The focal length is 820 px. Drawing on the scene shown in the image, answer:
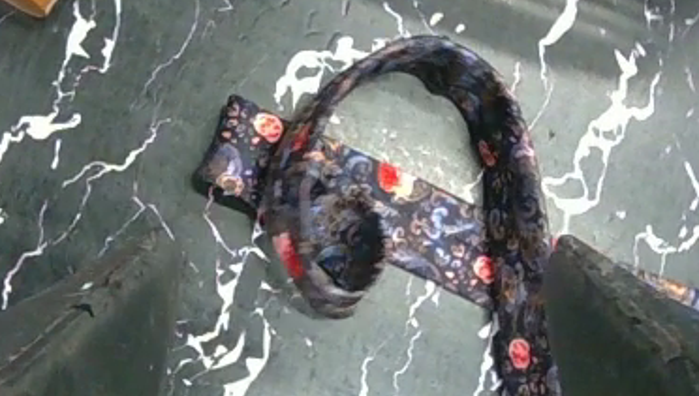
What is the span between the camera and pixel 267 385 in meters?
0.332

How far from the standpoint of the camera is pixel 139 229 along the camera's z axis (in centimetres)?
32.6

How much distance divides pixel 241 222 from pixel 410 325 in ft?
0.272

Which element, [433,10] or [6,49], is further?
[433,10]

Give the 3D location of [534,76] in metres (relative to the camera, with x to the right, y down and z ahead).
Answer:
(0.084, -0.055, 0.362)

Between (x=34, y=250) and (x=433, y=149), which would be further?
(x=433, y=149)

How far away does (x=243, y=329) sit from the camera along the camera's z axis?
0.331 meters

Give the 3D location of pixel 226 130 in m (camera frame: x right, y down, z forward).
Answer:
(-0.049, -0.028, 0.329)

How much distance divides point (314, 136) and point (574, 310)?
0.199 metres

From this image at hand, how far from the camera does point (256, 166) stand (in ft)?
1.086

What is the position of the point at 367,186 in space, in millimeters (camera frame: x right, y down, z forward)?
(8, -5, 340)

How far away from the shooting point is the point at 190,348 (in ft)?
1.073

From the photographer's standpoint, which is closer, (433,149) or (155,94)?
(155,94)

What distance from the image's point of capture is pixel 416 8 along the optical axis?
0.354 m

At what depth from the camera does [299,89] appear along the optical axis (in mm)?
342

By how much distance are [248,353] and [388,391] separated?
0.196ft

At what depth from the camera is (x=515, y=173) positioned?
33.7 centimetres

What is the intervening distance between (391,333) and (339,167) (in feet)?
0.238

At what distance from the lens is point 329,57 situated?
345 millimetres

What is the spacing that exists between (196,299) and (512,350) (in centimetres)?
13.2

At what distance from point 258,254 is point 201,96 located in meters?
0.069
